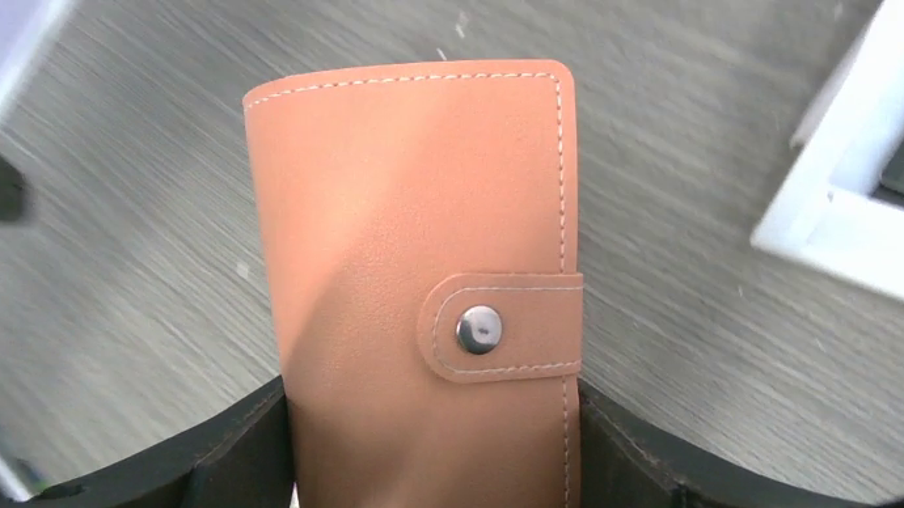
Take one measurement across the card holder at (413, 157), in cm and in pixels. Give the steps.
True size ≈ 6.4 cm
Edge pixels: (276, 333), (580, 310)
Size in the image = √((580 - 276)² + (333 - 310)²) = 305 px
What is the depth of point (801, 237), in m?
0.19
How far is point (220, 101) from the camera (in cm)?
31.4
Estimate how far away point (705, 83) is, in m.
0.24
